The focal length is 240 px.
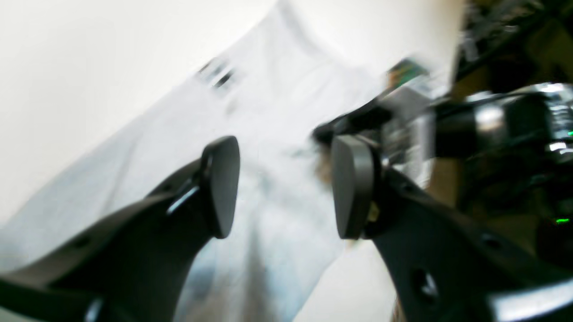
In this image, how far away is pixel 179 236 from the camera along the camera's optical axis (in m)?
0.08

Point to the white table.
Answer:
[66,89]

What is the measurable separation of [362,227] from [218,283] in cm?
14.9

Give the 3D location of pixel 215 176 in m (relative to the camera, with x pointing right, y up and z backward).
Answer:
(-0.028, -0.005, -0.091)

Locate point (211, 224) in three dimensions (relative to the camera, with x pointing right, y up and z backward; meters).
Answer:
(-0.032, -0.024, -0.096)

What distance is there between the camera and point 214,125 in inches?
8.97

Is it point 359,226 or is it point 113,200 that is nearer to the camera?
point 359,226

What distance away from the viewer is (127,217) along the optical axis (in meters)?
0.07

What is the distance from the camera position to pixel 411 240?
0.07 metres

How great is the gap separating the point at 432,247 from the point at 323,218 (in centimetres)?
18.1

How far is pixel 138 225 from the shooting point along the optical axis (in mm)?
63

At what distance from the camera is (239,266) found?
20.2cm

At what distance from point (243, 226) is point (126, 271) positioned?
15.5 cm

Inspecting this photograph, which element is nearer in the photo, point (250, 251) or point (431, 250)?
point (431, 250)

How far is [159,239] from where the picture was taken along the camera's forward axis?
0.229 ft

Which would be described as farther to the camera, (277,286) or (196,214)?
(277,286)

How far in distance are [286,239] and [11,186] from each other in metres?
0.20

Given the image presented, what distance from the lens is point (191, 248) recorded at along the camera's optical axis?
88mm
